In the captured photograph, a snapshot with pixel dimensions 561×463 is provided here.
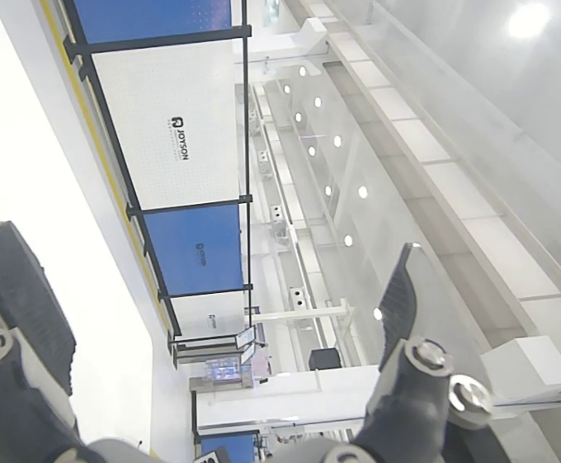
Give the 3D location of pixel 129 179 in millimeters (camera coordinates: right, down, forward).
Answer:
(-1127, -388, 2605)

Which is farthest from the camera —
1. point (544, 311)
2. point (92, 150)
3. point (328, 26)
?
point (328, 26)

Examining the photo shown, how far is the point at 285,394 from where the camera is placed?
4612 millimetres

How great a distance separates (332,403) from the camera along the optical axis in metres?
4.634

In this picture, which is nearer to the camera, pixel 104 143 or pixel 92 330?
pixel 92 330

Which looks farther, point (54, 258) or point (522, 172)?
point (522, 172)

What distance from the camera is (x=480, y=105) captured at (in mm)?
4761

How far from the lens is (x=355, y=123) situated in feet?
20.591

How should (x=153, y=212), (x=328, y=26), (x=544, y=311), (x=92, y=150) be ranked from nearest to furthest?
(x=92, y=150) → (x=153, y=212) → (x=544, y=311) → (x=328, y=26)

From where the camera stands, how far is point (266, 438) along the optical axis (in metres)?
4.653

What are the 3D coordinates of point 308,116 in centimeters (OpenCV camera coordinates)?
(51.7, -225.7, 742.7)

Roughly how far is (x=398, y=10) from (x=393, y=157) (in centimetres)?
206.8

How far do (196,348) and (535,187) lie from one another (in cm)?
397.7

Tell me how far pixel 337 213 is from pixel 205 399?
12.644ft

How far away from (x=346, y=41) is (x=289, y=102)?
179.5 cm

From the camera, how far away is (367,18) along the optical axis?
6218mm

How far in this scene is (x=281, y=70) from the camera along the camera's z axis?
726.2cm

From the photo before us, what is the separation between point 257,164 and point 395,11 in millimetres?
3330

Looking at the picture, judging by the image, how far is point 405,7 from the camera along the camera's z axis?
216.01 inches

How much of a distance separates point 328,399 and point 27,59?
4.539 meters

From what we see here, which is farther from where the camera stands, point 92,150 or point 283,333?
point 283,333

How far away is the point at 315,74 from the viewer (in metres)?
6.743

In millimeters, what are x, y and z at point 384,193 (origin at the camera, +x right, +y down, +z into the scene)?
(1512, -581, 5946)
